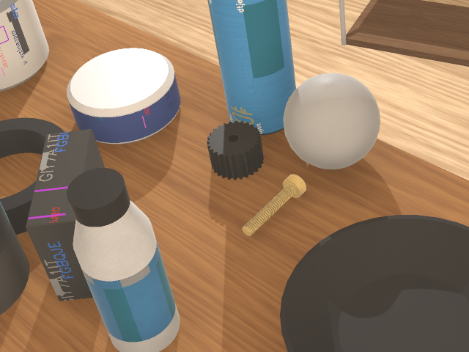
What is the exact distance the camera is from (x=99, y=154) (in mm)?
538

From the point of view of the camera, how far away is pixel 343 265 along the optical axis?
19.26 inches

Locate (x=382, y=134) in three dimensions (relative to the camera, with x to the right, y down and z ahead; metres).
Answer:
(0.294, -0.082, 1.609)

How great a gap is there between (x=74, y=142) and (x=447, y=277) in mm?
245

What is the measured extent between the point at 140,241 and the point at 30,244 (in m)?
0.161

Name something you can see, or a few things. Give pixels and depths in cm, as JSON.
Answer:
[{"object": "ball", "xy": [331, 121], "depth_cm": 52.3}, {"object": "gear", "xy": [235, 149], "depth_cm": 56.4}]

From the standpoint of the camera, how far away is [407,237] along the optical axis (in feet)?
1.621

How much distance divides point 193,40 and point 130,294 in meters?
1.557

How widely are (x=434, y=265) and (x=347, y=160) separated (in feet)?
0.312

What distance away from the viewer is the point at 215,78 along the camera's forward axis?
26.25 inches

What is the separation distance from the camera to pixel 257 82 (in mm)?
567

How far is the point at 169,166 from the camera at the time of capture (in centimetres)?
59.6

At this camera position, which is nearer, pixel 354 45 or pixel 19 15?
pixel 19 15

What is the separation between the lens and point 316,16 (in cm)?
194.8

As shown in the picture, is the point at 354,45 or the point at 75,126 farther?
the point at 354,45

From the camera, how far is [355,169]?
56.6cm

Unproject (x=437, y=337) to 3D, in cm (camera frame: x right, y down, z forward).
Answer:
(11.4, 9.0, 45.3)
